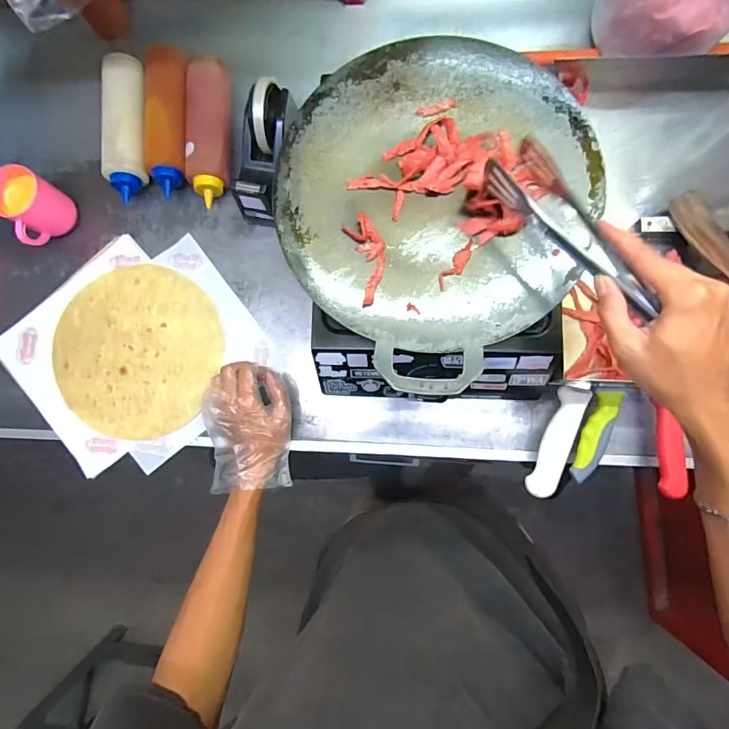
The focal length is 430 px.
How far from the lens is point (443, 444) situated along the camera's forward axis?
22.72 inches

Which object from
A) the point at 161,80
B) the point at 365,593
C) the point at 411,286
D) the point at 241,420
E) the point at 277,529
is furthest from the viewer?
the point at 277,529

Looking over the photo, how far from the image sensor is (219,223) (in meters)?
0.627

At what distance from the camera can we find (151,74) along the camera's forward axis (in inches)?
24.18

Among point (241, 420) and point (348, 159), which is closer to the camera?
point (348, 159)

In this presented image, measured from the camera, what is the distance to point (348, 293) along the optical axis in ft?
1.457

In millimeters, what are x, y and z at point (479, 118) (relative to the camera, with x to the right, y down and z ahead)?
(125, -266, 461)

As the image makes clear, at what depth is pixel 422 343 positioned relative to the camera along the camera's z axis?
0.431m

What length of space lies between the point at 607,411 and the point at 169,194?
66.6 cm

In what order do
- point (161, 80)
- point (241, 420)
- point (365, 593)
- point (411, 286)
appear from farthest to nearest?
point (161, 80) → point (241, 420) → point (411, 286) → point (365, 593)

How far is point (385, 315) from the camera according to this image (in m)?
0.439

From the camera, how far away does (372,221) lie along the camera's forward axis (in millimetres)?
457

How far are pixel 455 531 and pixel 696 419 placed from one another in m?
0.307

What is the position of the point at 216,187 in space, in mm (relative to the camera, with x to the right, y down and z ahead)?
(-210, -250, 604)

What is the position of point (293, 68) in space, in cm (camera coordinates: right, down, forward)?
(-10.5, -44.0, 63.4)

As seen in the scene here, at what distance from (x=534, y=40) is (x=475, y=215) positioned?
0.378 meters

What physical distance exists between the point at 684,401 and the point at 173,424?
1.923 ft

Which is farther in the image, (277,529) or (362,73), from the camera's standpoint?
(277,529)

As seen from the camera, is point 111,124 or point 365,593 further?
point 111,124

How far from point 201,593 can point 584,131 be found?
626 millimetres

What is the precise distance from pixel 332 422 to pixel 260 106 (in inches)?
16.29

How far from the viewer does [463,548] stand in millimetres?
480

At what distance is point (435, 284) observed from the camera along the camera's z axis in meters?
0.446
